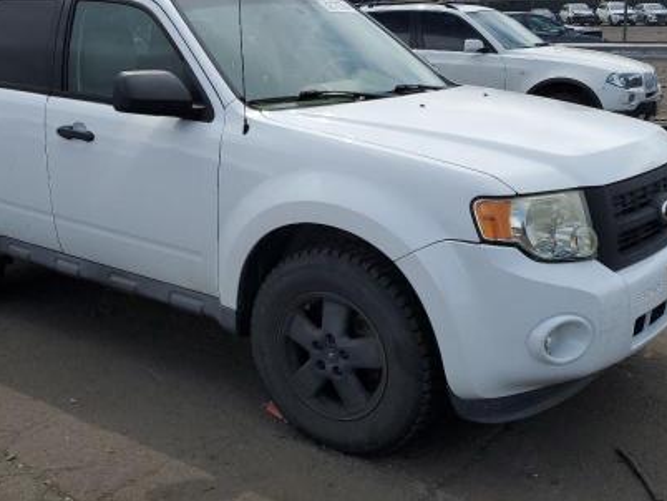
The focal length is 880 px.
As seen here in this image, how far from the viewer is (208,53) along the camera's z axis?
385cm

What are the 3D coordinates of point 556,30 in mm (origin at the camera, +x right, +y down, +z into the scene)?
(4740, -4685, 18815)

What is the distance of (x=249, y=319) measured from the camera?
3.83 metres

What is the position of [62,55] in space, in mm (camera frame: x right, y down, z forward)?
(-1396, -1003, 4420)

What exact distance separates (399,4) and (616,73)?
319cm

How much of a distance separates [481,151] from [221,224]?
3.77ft

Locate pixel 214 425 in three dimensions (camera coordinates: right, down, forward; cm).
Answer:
(-52, 77, 388)

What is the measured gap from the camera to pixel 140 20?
411 cm

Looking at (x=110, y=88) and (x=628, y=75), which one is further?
(x=628, y=75)

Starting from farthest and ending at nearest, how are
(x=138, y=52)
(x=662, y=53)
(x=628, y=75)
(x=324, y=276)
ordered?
(x=662, y=53)
(x=628, y=75)
(x=138, y=52)
(x=324, y=276)

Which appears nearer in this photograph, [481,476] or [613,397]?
[481,476]

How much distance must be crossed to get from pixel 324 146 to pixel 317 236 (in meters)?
0.38

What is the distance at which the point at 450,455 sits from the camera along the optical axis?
364 centimetres

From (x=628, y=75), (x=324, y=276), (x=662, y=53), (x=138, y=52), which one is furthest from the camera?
(x=662, y=53)

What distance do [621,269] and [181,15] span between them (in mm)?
2205

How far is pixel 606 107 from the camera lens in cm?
1047

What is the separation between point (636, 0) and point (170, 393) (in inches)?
962

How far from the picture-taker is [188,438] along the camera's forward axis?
376cm

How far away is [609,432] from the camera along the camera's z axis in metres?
3.83

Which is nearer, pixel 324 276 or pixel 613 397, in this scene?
pixel 324 276

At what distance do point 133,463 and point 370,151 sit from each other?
1.57m

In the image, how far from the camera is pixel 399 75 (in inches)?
176

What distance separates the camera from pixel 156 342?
484cm
